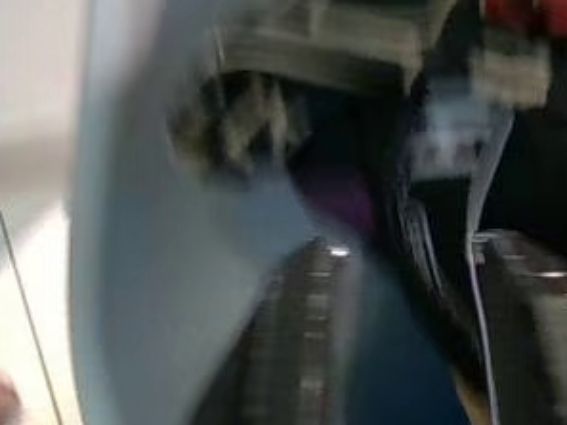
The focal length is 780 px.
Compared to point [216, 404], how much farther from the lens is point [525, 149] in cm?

About 12.9 centimetres

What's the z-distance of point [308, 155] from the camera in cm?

About 25.8 centimetres

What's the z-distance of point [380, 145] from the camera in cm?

About 23.9 centimetres

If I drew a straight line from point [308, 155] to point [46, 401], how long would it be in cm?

About 77.5 centimetres

